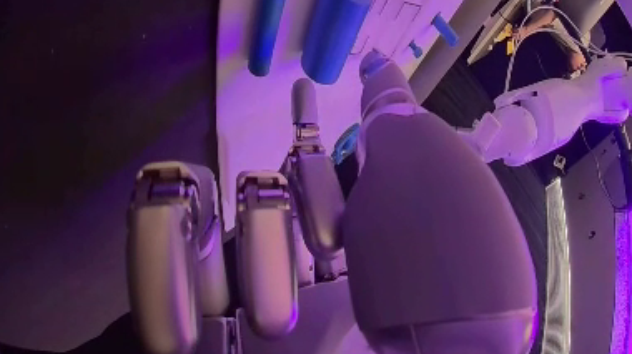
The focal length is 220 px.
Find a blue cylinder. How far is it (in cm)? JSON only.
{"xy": [343, 4], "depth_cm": 11.9}
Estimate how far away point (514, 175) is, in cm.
200.5
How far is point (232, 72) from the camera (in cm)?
12.9
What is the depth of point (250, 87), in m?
0.152
